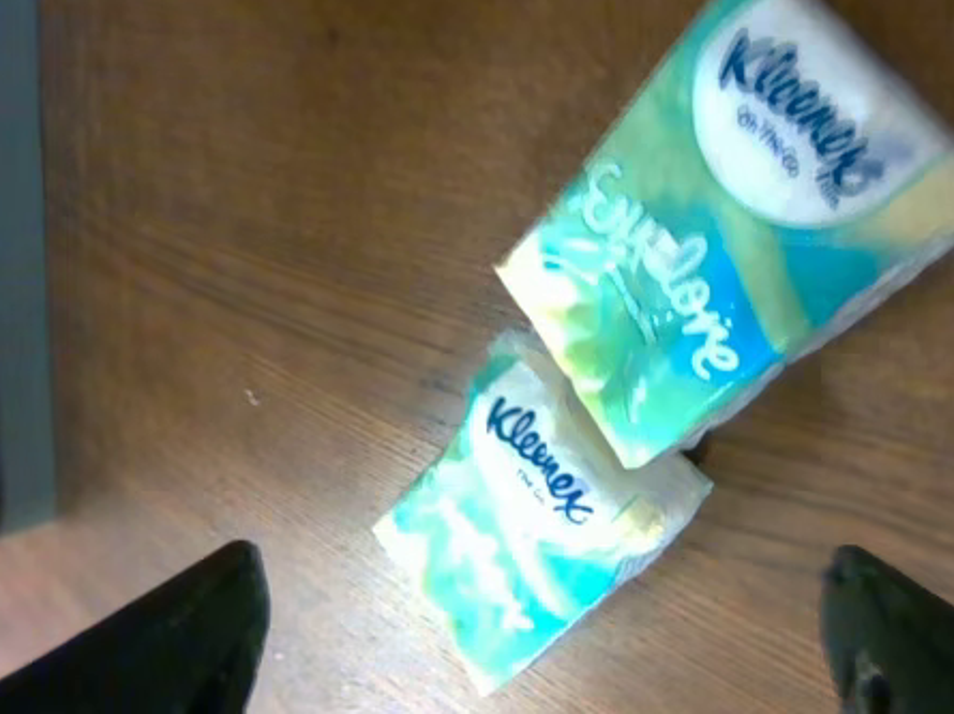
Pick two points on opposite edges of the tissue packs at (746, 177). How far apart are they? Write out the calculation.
True size ≈ 7.5 cm
Edge pixels: (539, 331), (891, 71)
Size in pixels = √((891 − 539)² + (331 − 71)²) = 438 px
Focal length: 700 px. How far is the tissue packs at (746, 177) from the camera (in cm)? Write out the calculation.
Depth = focal length × true size / size in pixels = 700 × 7.5 / 438 = 12.0 cm
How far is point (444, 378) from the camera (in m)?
0.195
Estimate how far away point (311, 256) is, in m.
0.223
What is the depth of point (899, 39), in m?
0.121
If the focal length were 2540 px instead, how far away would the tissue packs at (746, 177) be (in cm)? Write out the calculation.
Depth = focal length × true size / size in pixels = 2540 × 7.5 / 438 = 43.5 cm
